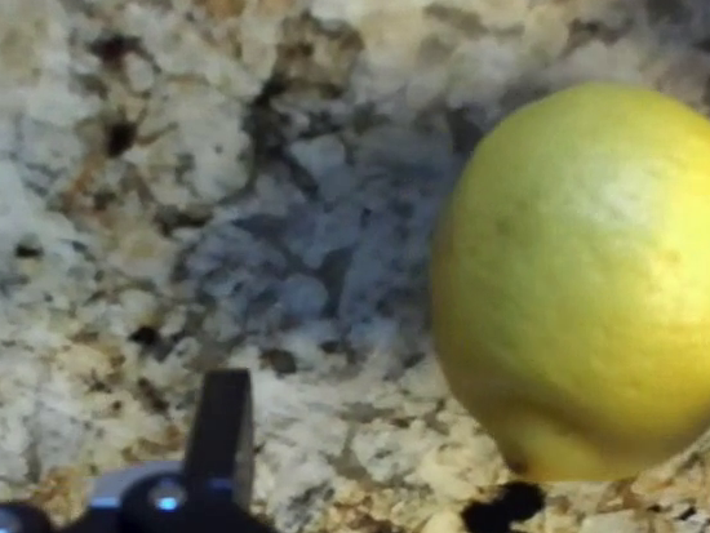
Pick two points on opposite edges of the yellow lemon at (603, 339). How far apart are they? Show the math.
Physical span ≈ 6.5 cm
Edge pixels: (599, 84), (606, 479)
Span in pixels = √((606 - 599)² + (479 - 84)²) = 395 px
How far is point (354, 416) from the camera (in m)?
0.228
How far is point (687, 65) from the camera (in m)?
0.185
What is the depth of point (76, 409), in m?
0.221
